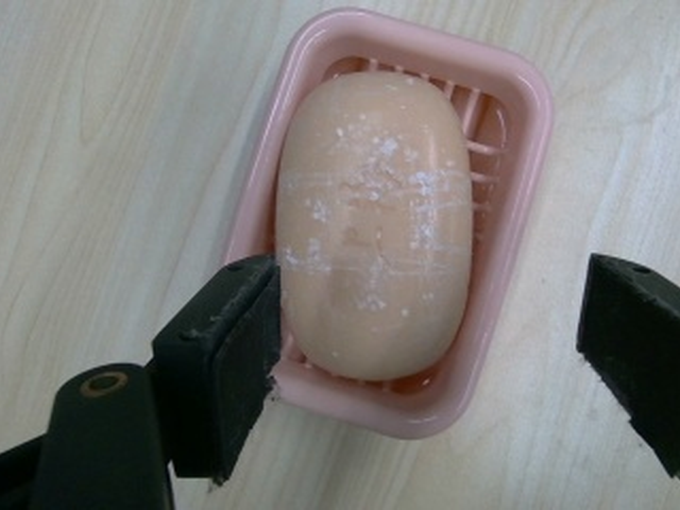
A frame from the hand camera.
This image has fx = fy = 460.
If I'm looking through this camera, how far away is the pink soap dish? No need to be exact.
about 148 mm
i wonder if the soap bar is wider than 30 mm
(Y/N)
Y
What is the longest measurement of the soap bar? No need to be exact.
about 89 mm
